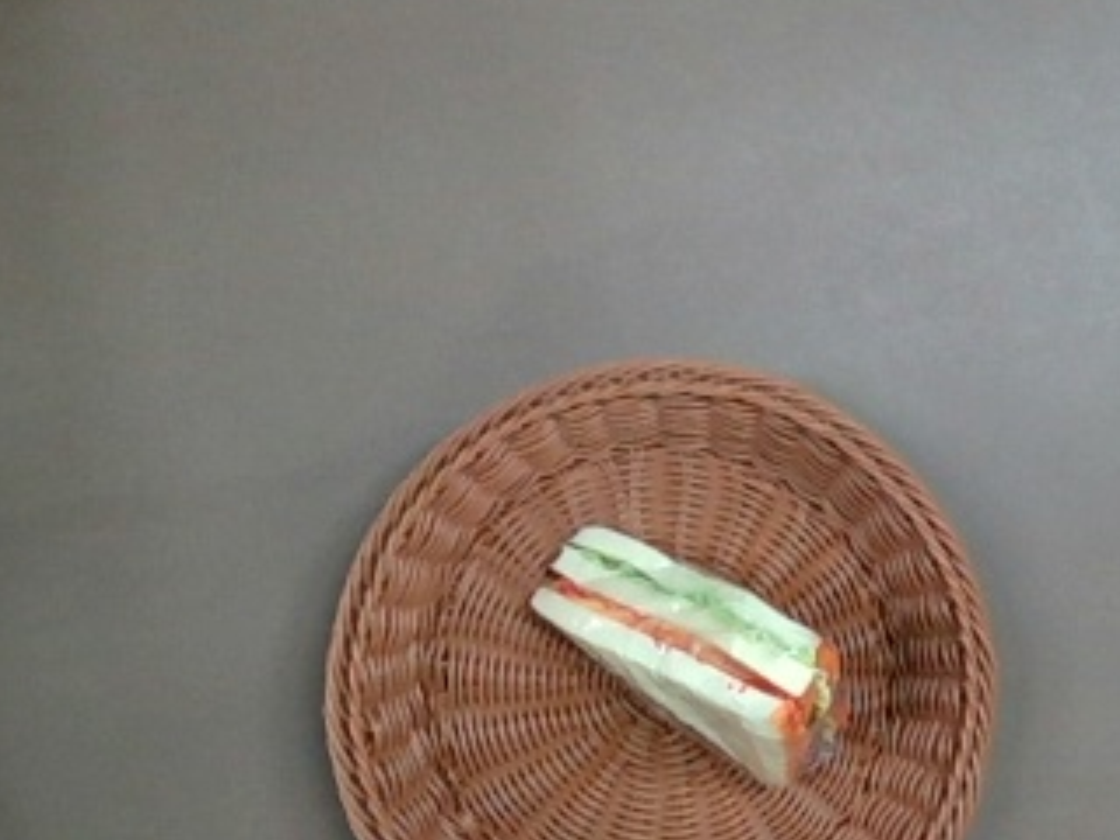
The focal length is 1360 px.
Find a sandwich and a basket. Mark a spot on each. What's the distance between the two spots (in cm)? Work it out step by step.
Sandwich: at (694, 652), depth: about 55.2 cm
Basket: at (446, 806), depth: about 61.8 cm
Difference in the image plane: about 13.8 cm
Depth difference = 61.8 - 55.2 = 6.6 cm
Total distance = sqrt(difference in the image plane^2 + depth difference^2) = sqrt(13.8^2 + 6.6^2) = 15.3 cm
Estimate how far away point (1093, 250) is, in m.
0.673
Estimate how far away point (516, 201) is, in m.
0.645
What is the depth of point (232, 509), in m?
0.630
